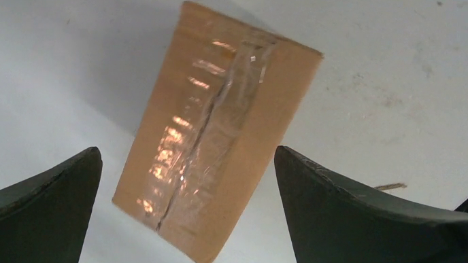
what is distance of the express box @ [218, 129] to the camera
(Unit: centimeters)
roughly 20.4 cm

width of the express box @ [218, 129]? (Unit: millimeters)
roughly 96 mm

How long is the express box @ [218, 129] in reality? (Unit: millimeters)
roughly 173 mm

